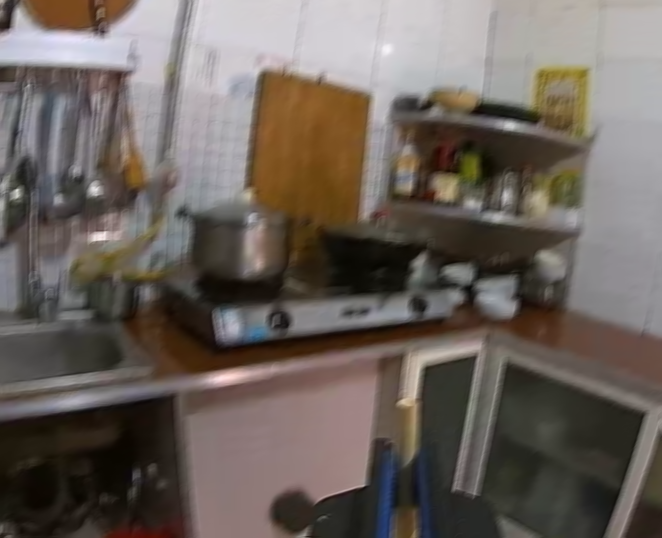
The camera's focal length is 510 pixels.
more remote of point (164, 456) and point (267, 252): Point (267, 252)
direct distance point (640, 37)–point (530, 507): 1.68 m
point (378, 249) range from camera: 1.34 m
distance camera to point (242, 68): 1.44 m
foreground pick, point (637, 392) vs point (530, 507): Point (637, 392)
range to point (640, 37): 1.49 m
